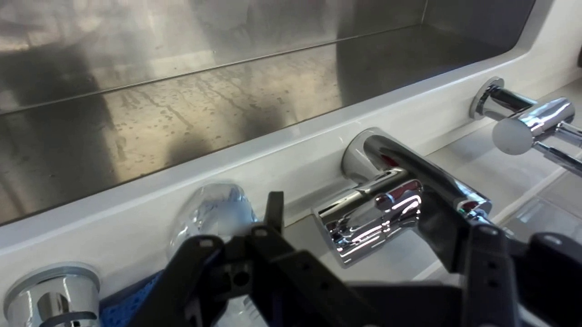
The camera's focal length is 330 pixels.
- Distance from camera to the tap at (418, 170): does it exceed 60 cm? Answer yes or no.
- No.
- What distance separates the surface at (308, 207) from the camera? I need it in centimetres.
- About 30 cm from the camera.
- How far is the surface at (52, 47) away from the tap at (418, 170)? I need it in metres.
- Around 0.31 m, point to point.
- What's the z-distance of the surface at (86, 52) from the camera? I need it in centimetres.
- Its depth is about 29 cm.
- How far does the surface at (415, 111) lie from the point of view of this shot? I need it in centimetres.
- That's 32 cm.
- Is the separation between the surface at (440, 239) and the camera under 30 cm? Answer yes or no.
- Yes.
